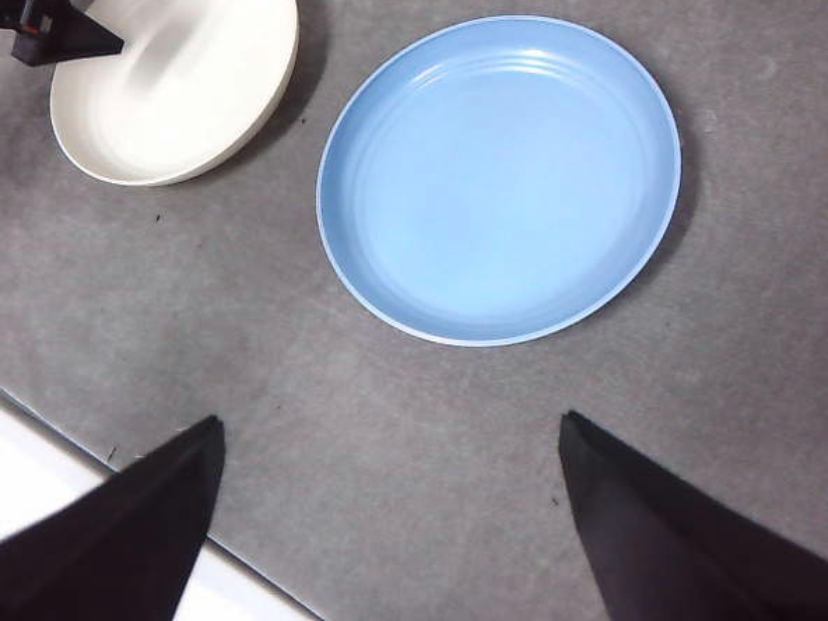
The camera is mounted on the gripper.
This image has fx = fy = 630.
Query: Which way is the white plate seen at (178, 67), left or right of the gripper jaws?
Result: Should be left.
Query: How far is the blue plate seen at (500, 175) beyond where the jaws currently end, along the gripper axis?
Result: 0.266 m.
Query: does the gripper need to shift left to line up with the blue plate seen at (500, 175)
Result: no
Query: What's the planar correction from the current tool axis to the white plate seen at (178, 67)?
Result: Shift 0.159 m left and 0.051 m up.
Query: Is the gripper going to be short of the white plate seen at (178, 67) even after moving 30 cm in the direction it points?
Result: yes
